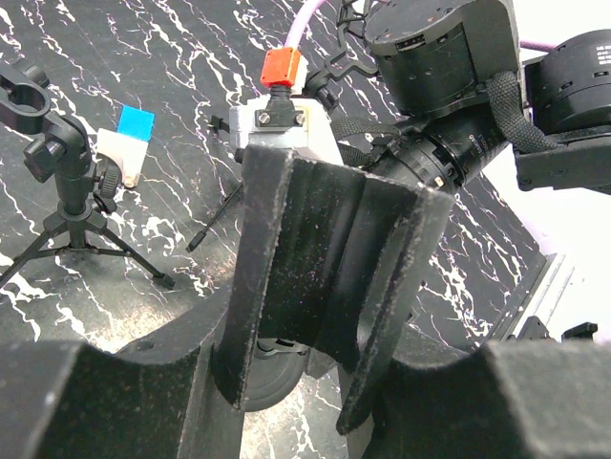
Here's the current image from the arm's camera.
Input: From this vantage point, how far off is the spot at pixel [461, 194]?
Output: Approx. 0.662m.
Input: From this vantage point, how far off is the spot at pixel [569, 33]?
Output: Approx. 0.562m.
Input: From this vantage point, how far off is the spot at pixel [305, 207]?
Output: Approx. 0.076m.
